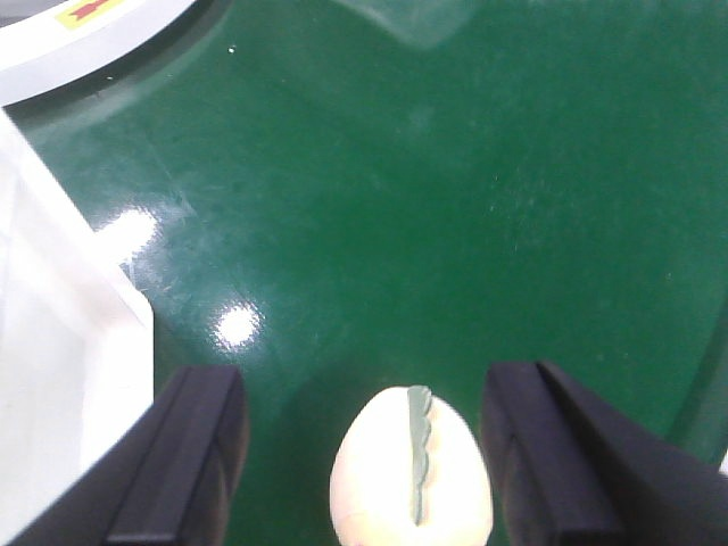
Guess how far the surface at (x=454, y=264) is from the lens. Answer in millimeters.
Roughly 391 millimeters
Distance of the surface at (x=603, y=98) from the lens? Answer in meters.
Roughly 0.465 meters
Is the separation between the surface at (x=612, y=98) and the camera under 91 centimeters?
Yes
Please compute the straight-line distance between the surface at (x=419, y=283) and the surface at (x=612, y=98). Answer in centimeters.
Roughly 23.8 centimeters
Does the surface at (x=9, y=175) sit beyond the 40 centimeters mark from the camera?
No
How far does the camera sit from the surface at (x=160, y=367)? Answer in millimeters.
Roughly 345 millimeters
